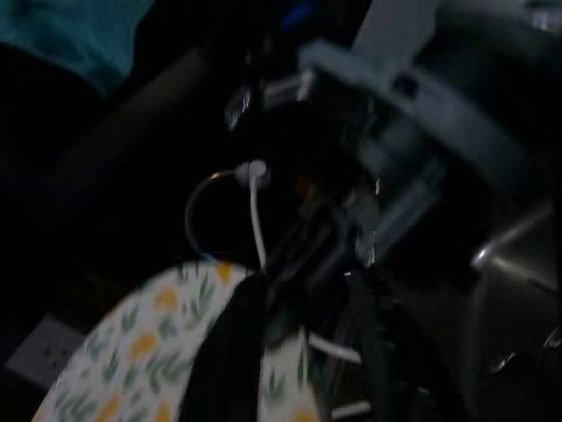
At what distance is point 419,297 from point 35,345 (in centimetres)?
56.7

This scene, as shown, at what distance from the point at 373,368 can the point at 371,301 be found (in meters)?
0.016

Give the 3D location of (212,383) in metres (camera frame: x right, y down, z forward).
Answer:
(-0.014, 0.033, 0.067)

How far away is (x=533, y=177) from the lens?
11.1cm

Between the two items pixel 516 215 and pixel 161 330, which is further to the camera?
pixel 516 215

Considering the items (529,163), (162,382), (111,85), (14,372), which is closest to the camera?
(529,163)

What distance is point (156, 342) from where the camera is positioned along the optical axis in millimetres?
194

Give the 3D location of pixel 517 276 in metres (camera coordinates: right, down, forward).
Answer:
(0.338, 0.093, 0.506)

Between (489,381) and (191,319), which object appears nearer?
(191,319)

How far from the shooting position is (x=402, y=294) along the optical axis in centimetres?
54.0

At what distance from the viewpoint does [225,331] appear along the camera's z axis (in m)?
0.080

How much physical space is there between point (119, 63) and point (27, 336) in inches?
16.21

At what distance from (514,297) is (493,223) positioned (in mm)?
116

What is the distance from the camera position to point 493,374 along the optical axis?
454mm

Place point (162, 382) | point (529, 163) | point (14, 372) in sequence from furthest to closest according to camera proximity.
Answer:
point (14, 372) > point (162, 382) > point (529, 163)

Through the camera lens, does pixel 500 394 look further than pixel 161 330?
Yes

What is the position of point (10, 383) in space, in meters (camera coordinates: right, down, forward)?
(-0.374, 0.235, 0.481)

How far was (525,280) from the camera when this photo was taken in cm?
49.4

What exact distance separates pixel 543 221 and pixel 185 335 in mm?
516

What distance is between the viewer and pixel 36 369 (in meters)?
0.490

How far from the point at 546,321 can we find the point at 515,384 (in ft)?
0.286

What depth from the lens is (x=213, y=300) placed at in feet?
0.622

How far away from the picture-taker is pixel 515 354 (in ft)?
1.455
